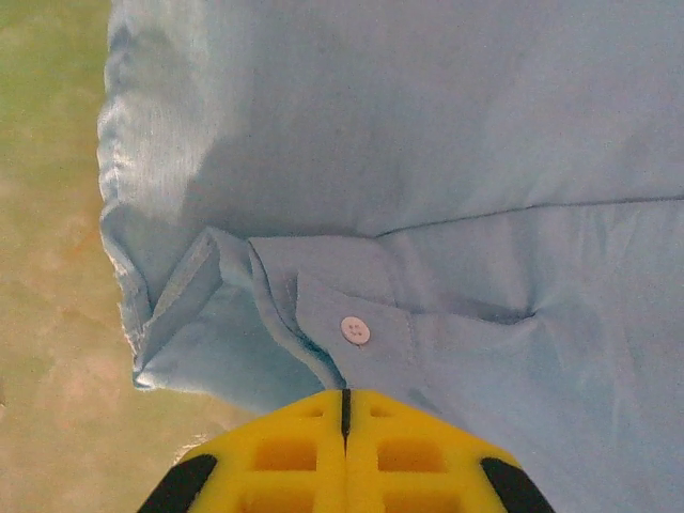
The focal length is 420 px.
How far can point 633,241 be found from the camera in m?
0.217

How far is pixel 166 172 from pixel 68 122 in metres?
0.050

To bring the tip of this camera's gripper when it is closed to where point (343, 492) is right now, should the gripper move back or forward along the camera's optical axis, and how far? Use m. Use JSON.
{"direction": "back", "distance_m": 0.039}

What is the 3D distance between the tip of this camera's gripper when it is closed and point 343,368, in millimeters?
36

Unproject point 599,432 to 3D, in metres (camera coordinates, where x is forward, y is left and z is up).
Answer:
(0.206, -0.127, -0.087)

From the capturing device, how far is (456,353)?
0.584ft

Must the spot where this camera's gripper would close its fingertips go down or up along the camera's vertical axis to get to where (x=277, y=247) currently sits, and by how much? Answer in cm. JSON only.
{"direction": "up", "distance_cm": 3.3}

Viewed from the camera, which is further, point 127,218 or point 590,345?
point 590,345

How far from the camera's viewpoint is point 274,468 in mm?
73

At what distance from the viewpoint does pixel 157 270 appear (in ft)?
0.595

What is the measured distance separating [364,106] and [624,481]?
0.221 m

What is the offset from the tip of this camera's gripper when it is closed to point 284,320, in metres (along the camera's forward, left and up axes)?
(0.051, 0.021, 0.008)

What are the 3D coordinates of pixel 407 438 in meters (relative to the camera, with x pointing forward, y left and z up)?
(0.070, -0.011, -0.031)

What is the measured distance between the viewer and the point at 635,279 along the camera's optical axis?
0.718 feet

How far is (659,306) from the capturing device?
0.727ft

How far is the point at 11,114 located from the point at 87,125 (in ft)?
0.099

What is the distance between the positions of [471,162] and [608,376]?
12.8 centimetres

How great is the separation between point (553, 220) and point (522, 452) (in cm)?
11.1

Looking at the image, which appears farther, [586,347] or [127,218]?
[586,347]

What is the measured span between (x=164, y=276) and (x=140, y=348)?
0.104 feet

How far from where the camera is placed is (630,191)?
216 mm

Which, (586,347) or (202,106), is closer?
(202,106)

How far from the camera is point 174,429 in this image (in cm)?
19.1

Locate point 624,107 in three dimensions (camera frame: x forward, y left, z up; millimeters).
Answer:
(210, -143, 75)

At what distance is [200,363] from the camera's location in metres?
0.176
